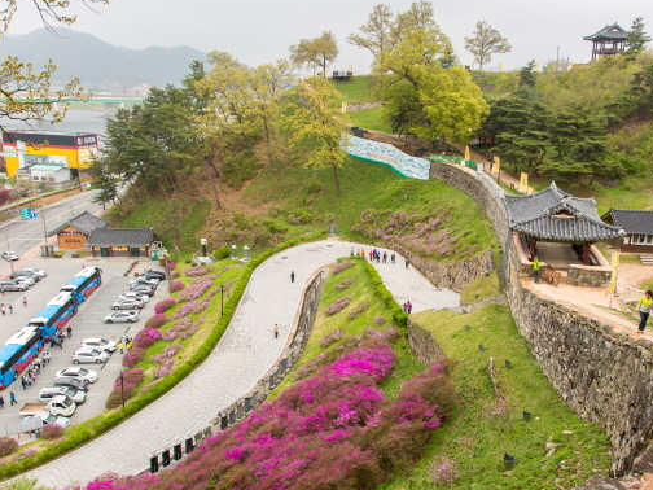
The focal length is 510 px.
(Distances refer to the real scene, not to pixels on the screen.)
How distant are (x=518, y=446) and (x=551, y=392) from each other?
2884 mm

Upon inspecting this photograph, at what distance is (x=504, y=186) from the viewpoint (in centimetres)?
3730

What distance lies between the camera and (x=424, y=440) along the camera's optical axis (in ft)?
44.9

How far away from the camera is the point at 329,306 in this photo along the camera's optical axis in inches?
1134

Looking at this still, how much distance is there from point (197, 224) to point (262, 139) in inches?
519

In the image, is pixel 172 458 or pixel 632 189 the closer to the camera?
pixel 172 458

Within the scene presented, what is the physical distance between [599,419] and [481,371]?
5172 mm

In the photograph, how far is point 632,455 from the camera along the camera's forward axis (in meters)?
8.27

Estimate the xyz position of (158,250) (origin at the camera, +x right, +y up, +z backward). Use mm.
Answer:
(-16496, -563, -52434)

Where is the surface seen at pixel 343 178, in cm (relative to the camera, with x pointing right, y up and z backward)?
(171, 630, -4840)

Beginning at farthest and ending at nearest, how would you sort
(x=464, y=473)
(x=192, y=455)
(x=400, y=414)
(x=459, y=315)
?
1. (x=459, y=315)
2. (x=192, y=455)
3. (x=400, y=414)
4. (x=464, y=473)

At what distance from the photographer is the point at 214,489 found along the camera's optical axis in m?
15.0

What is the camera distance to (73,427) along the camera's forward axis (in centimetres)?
2492

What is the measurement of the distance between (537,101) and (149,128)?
38.9m

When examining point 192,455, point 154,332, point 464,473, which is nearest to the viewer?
point 464,473

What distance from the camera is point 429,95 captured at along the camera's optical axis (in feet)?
142

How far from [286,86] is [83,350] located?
33.5 m

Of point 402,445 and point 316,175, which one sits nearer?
point 402,445

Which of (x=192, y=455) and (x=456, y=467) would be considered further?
(x=192, y=455)

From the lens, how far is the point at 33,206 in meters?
72.6

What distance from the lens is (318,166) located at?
167 ft

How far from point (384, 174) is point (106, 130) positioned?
3239 cm

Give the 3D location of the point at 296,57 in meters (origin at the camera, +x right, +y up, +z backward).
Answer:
(-3.87, 24.45, -67.51)
